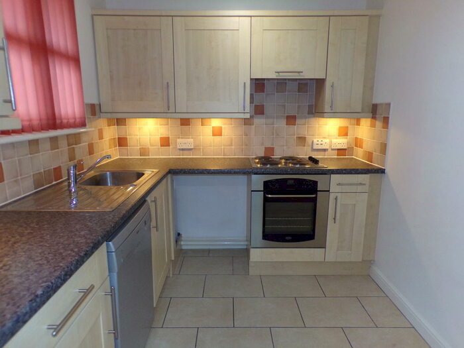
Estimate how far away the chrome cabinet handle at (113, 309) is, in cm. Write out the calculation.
Edge pixels: (109, 285), (115, 341)
Real size ≈ 21.4 cm
Size in pixels = √((115 − 109)² + (341 − 285)²) = 56 px
Focal length ≈ 320 px
Depth = focal length × real size ÷ size in pixels = 320 × 21.4 ÷ 56 = 122.3 cm
